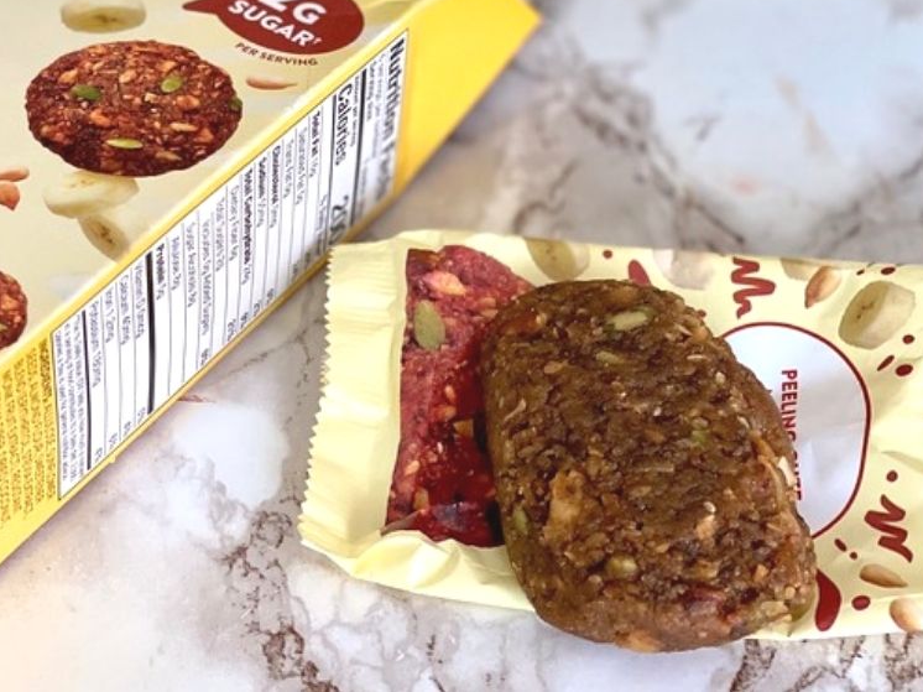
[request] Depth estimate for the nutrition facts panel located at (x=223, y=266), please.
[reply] Its depth is about 44.1 centimeters.
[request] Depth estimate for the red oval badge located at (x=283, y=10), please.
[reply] Its depth is about 45.8 centimeters.
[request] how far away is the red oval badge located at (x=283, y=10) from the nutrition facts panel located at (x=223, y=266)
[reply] I get 5.4 centimeters.
